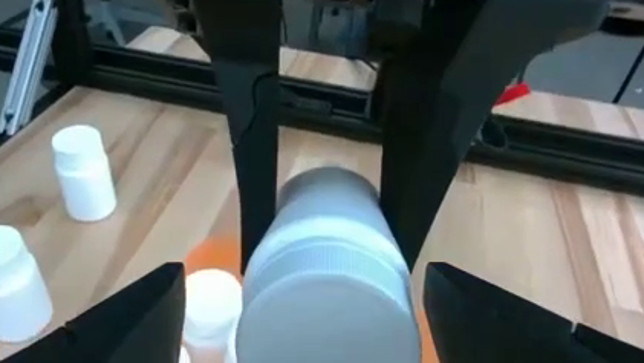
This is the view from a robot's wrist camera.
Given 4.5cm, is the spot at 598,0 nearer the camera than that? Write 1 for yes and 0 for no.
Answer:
0
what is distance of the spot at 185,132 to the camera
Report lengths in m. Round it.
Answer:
0.50m.
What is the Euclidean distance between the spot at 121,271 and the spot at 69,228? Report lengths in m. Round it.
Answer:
My estimate is 0.07m.
